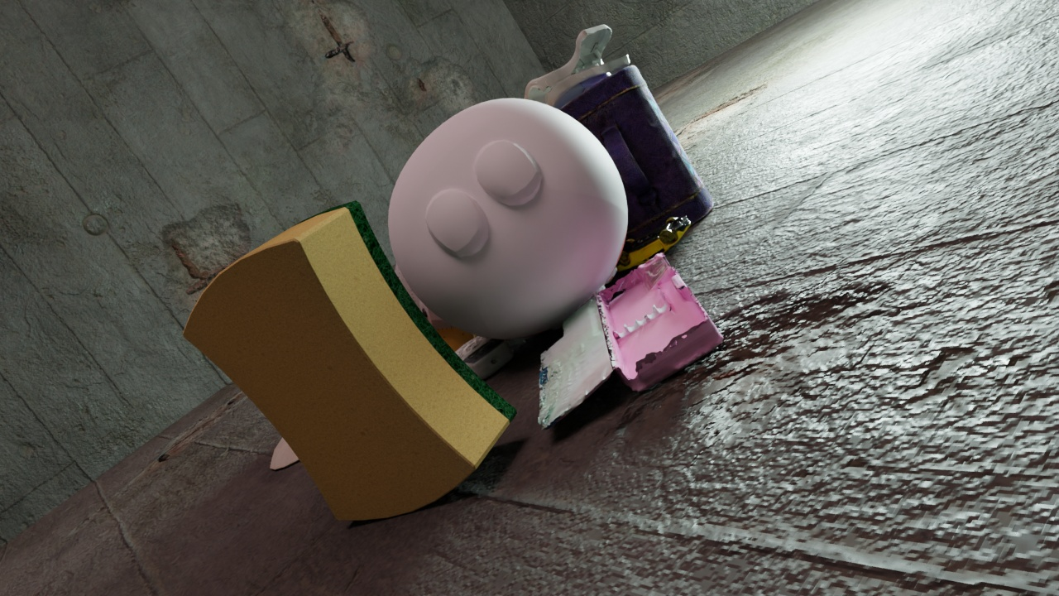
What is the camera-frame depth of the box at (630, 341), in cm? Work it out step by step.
Edge pixels: (538, 421), (706, 311)
Actual size across the view: about 18.0 cm
Size in the image = sqrt((706 - 538)^2 + (421 - 311)^2) = 201 px
Focal length: about 760 px
Distance = focal length * actual size / size in the image = 760 * 18.0 / 201 = 68.1 cm
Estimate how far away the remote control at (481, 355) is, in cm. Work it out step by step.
Edge pixels: (472, 371), (508, 341)
Actual size across the view: about 5.6 cm
Size in the image = sqrt((508 - 472)^2 + (371 - 341)^2) = 47 px
Distance = focal length * actual size / size in the image = 760 * 5.6 / 47 = 90.6 cm
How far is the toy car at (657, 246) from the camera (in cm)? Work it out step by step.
Edge pixels: (618, 262), (691, 222)
Actual size across the view: about 9.9 cm
Size in the image = sqrt((691 - 618)^2 + (262 - 222)^2) = 83 px
Distance = focal length * actual size / size in the image = 760 * 9.9 / 83 = 90.7 cm
